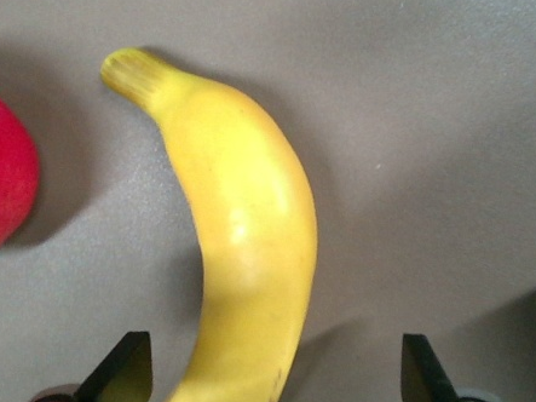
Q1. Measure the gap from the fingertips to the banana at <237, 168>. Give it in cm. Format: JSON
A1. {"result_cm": 7.2}

